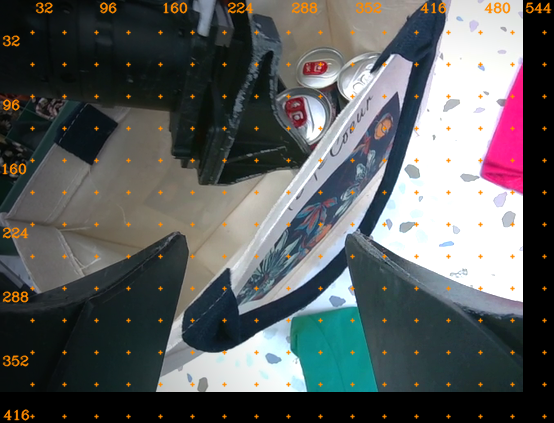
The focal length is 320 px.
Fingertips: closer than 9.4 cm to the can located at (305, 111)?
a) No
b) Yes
a
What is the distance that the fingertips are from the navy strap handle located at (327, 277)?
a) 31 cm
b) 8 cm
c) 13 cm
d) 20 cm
c
